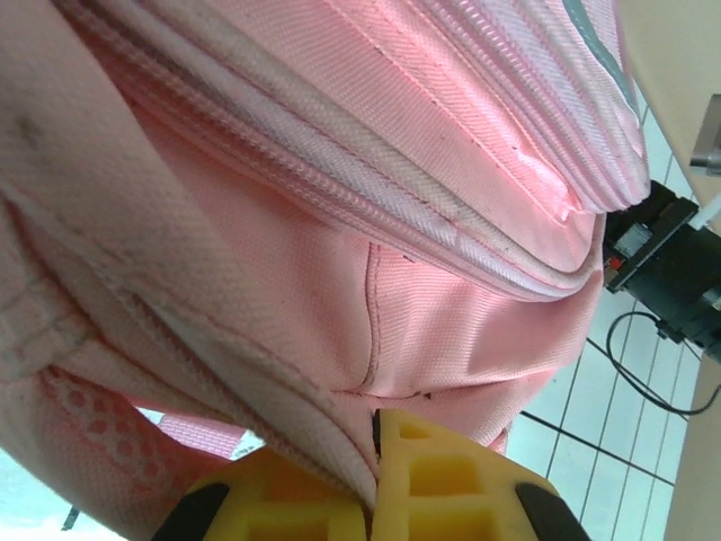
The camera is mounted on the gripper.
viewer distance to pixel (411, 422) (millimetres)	84
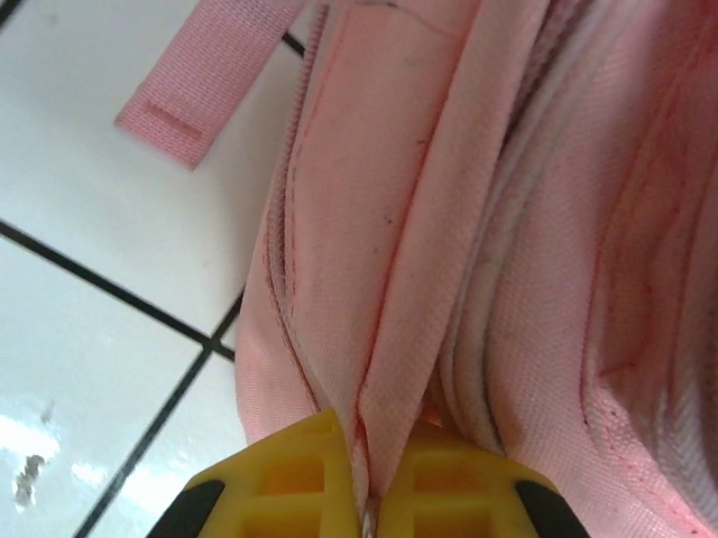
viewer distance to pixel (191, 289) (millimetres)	148
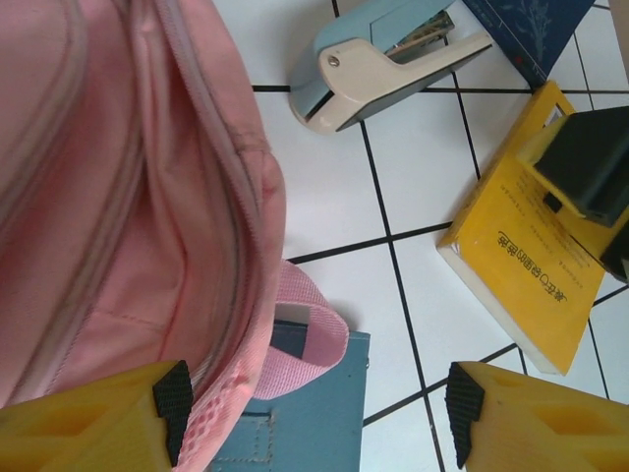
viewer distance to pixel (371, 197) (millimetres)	248
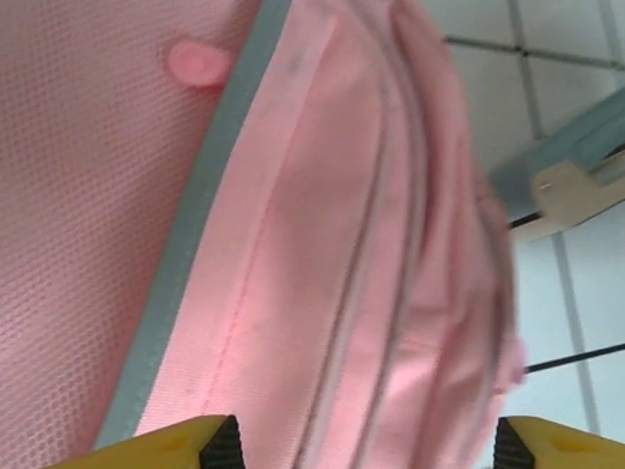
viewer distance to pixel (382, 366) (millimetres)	191
